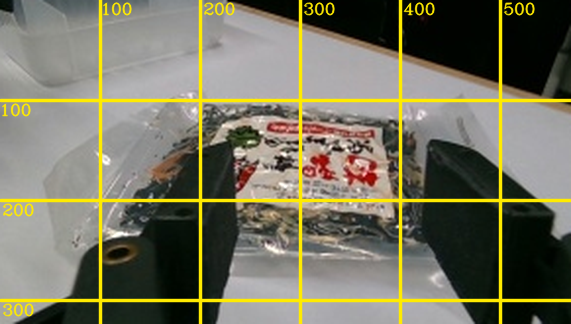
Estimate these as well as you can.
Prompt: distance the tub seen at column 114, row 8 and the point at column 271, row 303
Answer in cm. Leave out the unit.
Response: 46

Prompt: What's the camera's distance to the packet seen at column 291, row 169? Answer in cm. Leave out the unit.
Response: 27

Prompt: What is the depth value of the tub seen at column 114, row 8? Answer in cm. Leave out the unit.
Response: 52

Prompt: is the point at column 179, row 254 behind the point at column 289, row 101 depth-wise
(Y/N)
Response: N

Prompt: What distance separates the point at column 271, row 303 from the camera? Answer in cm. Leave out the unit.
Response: 21

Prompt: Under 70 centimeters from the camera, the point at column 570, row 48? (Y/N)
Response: N

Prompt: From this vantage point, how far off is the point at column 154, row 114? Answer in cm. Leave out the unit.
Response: 35

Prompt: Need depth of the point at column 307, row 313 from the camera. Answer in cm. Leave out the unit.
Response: 20

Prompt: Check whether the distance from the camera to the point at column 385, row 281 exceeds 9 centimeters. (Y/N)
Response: Y

